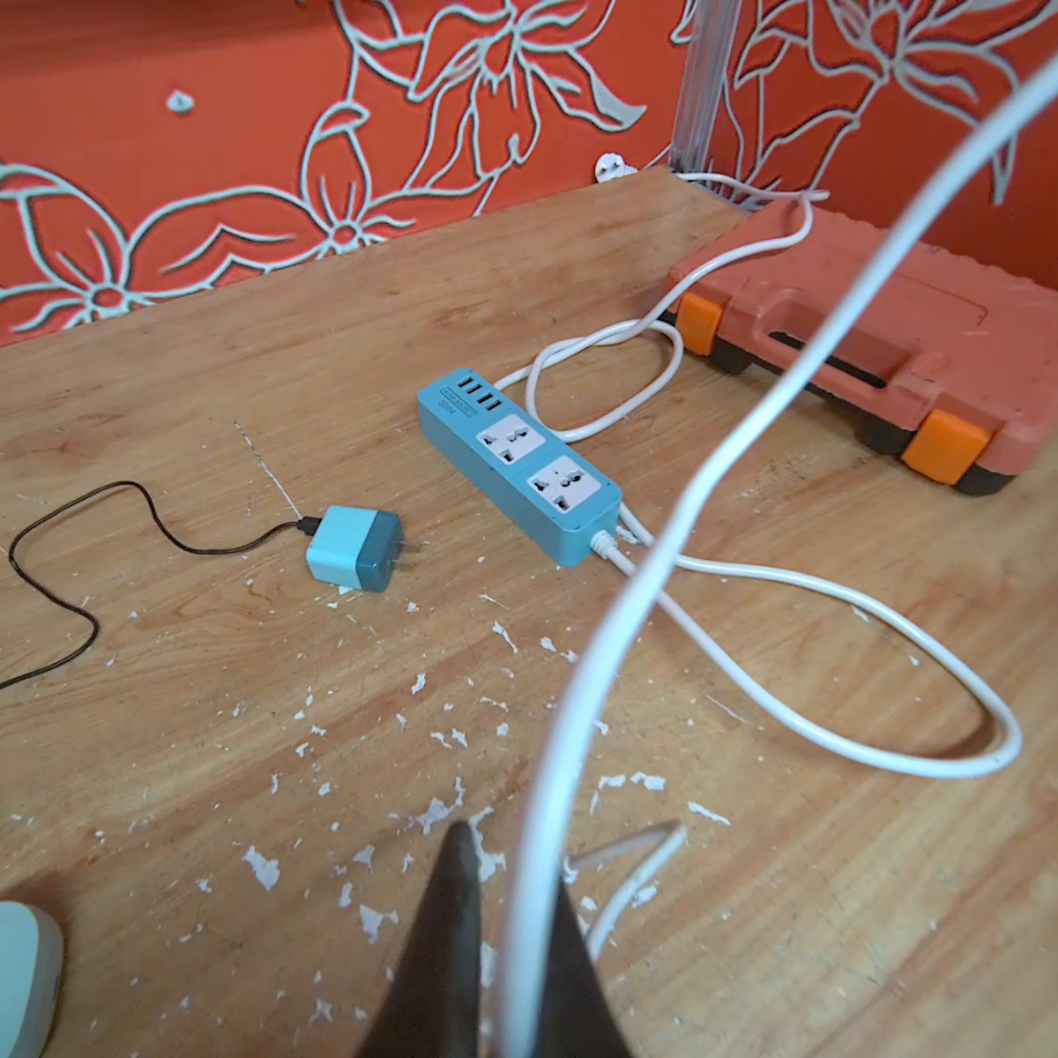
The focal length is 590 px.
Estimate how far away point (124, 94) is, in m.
0.454
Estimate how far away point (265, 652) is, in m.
0.326
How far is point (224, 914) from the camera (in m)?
0.250
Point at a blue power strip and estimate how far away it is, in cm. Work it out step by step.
Pixel: (500, 446)
Opposite edges: (486, 494), (547, 430)
Span in the image = √((547 − 486)² + (494 − 430)²) = 88 px
True span ≈ 5.6 cm
Distance = focal length × true span / span in the image = 590 × 5.6 / 88 = 37.5 cm
